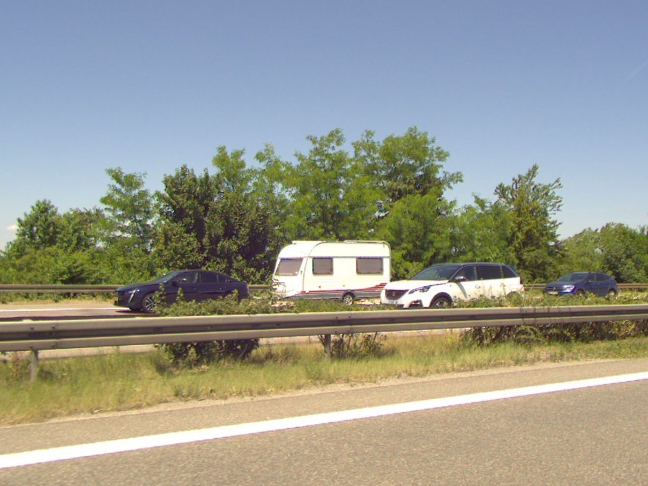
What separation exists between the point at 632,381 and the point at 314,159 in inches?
1258

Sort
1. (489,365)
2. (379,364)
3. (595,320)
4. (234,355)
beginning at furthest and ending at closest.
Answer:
(595,320), (489,365), (379,364), (234,355)

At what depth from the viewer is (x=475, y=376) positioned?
25.4 feet

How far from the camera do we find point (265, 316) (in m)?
7.97

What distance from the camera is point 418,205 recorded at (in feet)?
133

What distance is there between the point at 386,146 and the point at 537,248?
13.6 m

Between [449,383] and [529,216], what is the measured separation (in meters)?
40.9

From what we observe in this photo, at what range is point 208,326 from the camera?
7458mm

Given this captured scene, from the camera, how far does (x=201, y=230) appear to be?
32692 mm

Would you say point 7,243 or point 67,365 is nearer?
point 67,365

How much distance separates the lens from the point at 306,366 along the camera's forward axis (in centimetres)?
770

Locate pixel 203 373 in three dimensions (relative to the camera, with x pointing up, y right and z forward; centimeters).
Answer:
(-146, -140, 695)

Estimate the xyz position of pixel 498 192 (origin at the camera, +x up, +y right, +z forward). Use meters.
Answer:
(3.71, 13.22, 48.22)

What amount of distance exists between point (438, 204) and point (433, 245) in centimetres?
867

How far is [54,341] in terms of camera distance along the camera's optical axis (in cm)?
635

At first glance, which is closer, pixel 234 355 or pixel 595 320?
pixel 234 355

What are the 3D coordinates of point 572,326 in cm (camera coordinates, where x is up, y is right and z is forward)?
(-156, 481, 1236)

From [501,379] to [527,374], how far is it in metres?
0.67

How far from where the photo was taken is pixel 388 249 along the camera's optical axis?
81.2 ft

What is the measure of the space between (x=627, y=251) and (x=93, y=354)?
181ft

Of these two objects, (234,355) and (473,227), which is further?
(473,227)

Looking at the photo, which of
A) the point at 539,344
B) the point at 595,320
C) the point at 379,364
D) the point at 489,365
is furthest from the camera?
the point at 595,320

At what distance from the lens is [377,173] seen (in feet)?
156
